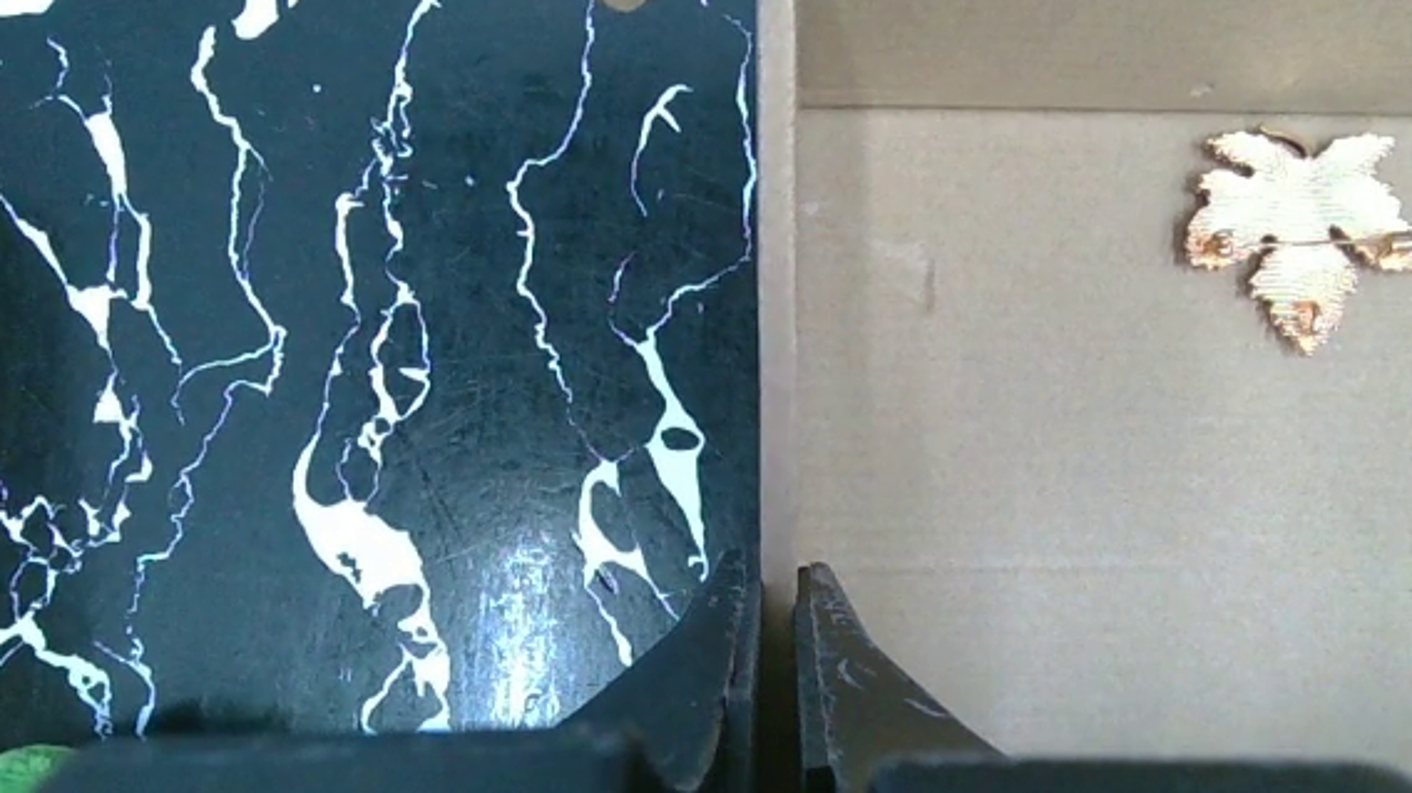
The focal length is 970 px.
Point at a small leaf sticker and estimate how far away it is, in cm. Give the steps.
Position in the image: (1301, 212)
Endpoints: (1298, 346), (1307, 147)
Apparent size = √((1307 − 1298)² + (346 − 147)²) = 199 px
True size ≈ 4.0 cm
Distance = focal length × true size ÷ apparent size = 970 × 4.0 ÷ 199 = 19.5 cm
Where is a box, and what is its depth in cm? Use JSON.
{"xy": [1139, 530], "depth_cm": 18.6}
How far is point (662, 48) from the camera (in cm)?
19.4
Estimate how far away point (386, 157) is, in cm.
19.0
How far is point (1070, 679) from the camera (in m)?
0.184
